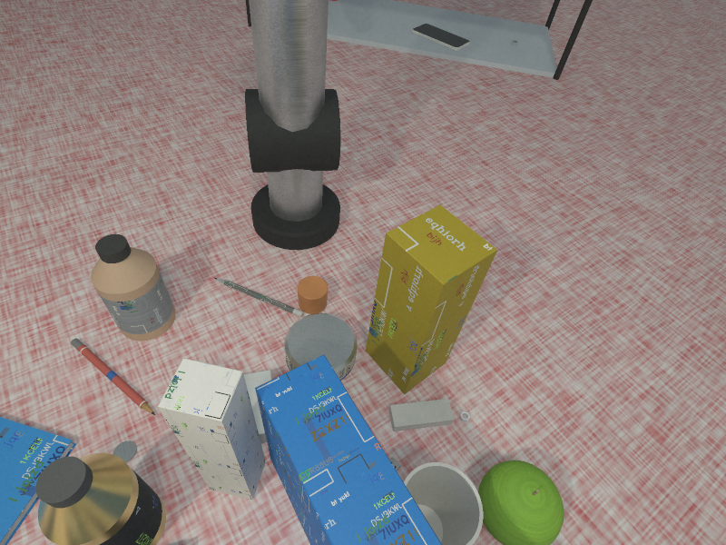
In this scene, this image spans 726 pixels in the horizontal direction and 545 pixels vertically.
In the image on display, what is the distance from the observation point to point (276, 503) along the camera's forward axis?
43.4 cm

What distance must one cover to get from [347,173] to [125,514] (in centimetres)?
59.6

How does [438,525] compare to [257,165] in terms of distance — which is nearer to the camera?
[438,525]

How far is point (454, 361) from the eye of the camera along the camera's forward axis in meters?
0.555

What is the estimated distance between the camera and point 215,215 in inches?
27.05

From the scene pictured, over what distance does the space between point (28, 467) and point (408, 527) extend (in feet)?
1.244

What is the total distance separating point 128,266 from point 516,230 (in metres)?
0.566

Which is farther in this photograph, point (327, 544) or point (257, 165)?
point (257, 165)

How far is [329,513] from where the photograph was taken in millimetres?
284

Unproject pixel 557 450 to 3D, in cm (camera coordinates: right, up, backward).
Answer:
(21.7, -19.8, -49.3)

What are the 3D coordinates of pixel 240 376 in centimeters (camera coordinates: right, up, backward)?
(-8.5, -7.2, -30.7)

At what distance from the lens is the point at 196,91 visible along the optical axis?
0.921m

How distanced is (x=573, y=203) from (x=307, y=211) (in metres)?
0.478

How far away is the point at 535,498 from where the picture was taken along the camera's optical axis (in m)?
0.391

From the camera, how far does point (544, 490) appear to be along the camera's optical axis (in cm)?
39.7

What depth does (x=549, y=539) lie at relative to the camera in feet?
1.270

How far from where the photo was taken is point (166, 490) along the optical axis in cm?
43.3

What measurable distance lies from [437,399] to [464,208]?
354mm

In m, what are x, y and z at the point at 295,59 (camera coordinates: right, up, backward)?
(-0.069, 0.218, -0.453)

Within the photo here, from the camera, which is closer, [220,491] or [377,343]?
[220,491]

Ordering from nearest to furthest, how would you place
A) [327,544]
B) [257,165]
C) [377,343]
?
[327,544] → [377,343] → [257,165]

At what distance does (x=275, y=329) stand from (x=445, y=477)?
274mm

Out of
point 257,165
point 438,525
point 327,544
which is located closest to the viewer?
point 327,544
